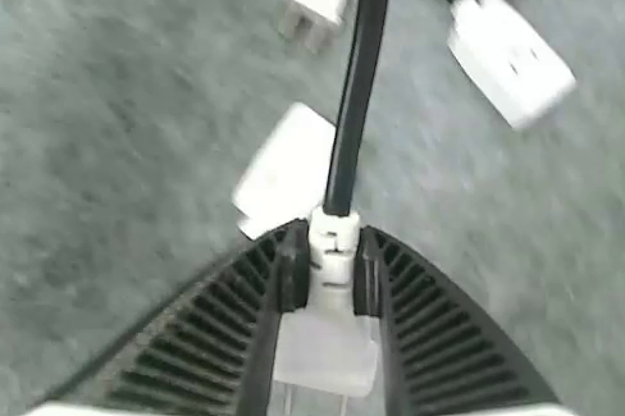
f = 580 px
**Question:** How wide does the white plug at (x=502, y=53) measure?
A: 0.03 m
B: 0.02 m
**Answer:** A

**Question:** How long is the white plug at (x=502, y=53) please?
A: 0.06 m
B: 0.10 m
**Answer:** A

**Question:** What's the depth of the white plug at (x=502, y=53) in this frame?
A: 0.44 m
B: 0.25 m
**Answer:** B

